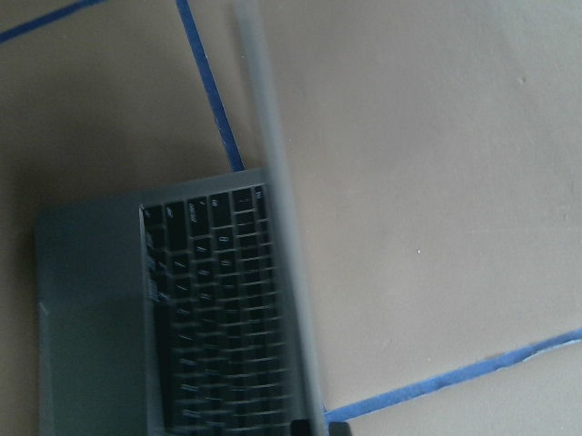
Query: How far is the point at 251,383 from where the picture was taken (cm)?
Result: Roughly 31.3 cm.
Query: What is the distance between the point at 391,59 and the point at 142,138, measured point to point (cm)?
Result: Roughly 22.1 cm.
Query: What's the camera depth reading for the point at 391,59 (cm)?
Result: Roughly 35.2 cm.
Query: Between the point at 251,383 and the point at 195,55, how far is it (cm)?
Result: Roughly 27.6 cm.
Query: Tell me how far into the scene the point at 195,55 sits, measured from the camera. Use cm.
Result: Roughly 36.9 cm.
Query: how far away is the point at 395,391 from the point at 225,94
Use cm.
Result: Roughly 27.6 cm.
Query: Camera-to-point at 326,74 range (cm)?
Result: Roughly 35.5 cm.
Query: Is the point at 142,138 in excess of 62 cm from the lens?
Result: No.
